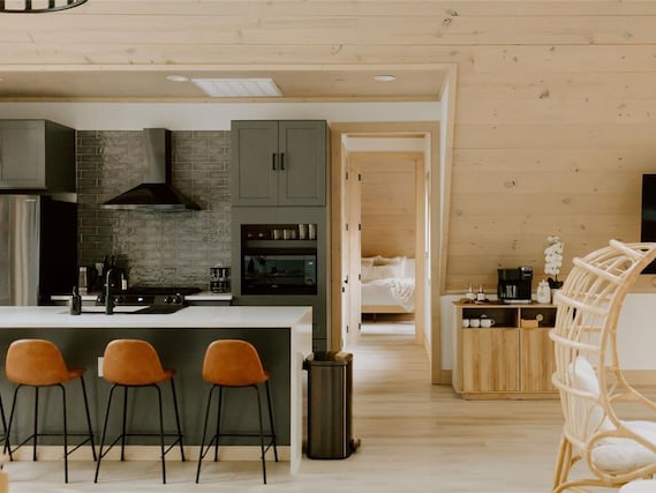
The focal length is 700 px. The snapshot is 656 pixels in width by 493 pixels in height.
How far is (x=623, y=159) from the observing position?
5.50 metres

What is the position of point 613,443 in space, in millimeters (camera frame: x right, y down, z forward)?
(1061, 731, 2574)

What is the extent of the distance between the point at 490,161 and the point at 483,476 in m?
2.52

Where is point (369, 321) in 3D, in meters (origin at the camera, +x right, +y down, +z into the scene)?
(0.62, 1.12, 10.44)

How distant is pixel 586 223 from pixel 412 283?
4.35m

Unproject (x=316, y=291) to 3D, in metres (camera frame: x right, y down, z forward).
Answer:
(-0.10, 0.39, 6.11)

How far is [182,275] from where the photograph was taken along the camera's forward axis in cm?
664

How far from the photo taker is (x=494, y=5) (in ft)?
14.4

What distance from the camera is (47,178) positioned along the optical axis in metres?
6.16

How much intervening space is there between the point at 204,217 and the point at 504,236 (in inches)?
109

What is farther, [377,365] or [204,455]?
[377,365]

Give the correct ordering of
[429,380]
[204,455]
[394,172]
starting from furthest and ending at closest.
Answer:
[394,172] > [429,380] > [204,455]

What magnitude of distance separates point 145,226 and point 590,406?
5.04m

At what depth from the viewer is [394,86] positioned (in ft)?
19.1

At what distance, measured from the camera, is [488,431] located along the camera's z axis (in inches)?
194

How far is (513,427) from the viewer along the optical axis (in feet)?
16.5

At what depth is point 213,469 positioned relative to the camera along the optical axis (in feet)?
13.8

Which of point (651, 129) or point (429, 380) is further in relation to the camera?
point (429, 380)

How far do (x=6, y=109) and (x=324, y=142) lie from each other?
3.07 metres

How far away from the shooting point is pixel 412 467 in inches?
166

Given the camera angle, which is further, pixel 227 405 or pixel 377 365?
pixel 377 365

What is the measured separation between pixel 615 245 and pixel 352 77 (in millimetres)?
3466

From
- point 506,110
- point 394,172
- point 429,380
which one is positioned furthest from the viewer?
point 394,172
